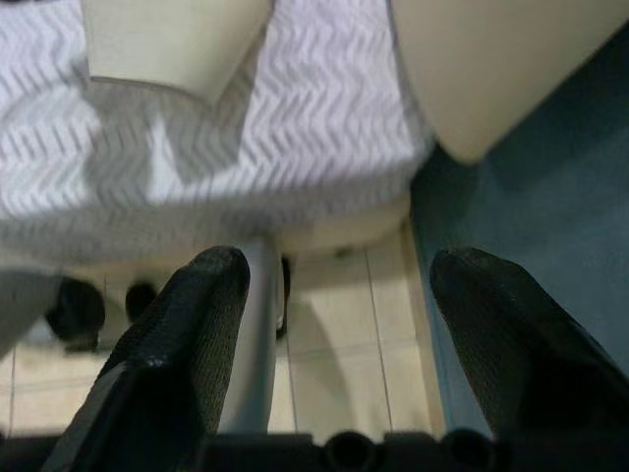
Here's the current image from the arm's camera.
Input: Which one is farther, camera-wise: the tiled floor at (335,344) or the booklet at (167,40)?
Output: the tiled floor
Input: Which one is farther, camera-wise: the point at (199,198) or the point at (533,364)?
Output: the point at (199,198)
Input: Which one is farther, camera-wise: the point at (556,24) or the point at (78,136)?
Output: the point at (78,136)
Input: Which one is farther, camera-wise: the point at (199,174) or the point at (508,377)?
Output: the point at (199,174)
